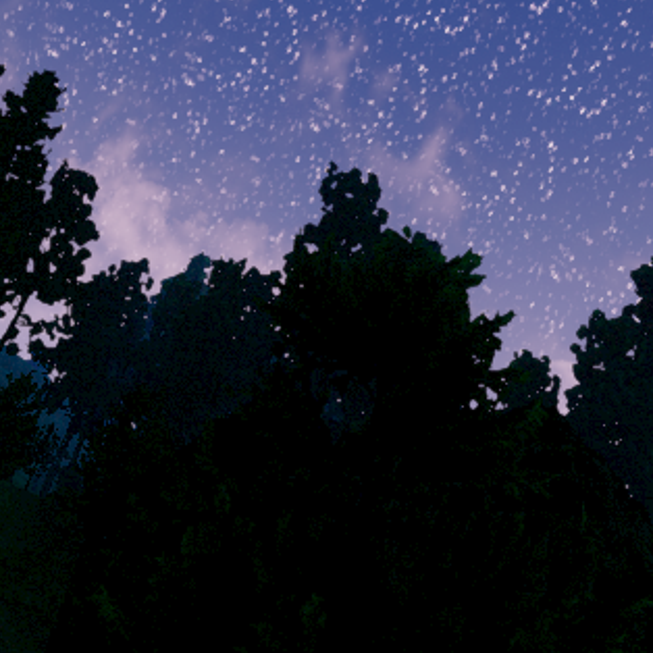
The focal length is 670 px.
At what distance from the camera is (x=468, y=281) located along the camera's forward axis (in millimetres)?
2258

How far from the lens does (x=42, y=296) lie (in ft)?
201

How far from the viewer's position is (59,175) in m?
67.0

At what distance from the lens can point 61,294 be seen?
203ft

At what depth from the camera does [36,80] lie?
55.5 meters

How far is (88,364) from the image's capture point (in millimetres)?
73179

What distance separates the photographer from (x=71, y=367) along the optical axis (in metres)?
71.0

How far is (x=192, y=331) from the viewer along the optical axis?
262 ft
